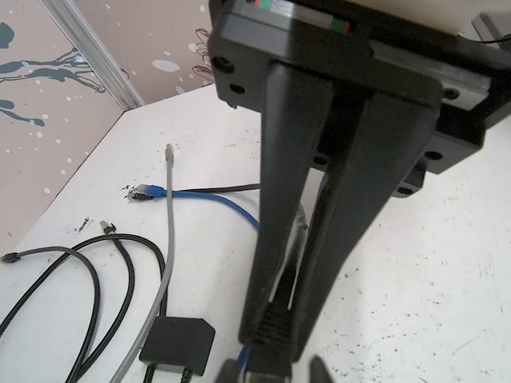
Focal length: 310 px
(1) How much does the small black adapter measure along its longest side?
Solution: 54 mm
